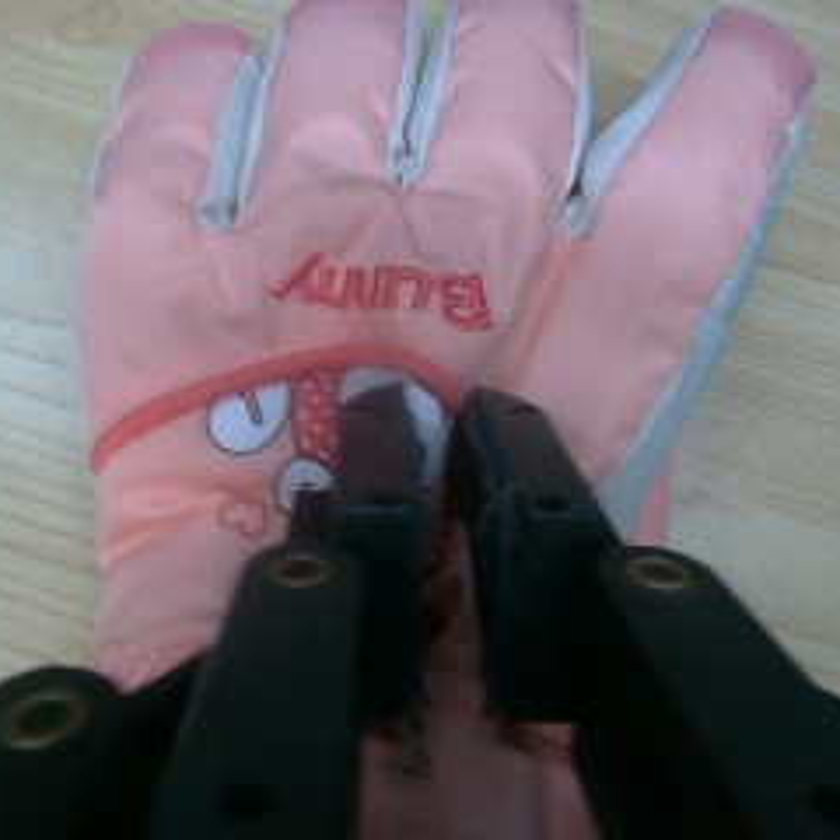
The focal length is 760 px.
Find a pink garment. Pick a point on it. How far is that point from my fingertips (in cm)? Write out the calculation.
Where the fingertips would meet: at (419, 463), depth ≈ 11.2 cm
Pink garment: at (271, 218), depth ≈ 11.0 cm
Forward = object depth - fingertip depth = 11.0 - 11.2 = -0.2 cm
Right of the fingertips ≈ -2.2 cm
Down from the fingertips ≈ -3.5 cm
Straight-line distance = sqrt(forward^2 + right^2 + down^2) = sqrt((-0.2)^2 + (-2.2)^2 + (-3.5)^2) = 4.1 cm
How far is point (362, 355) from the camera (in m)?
0.100
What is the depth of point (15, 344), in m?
0.134
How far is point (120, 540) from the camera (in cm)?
9.4
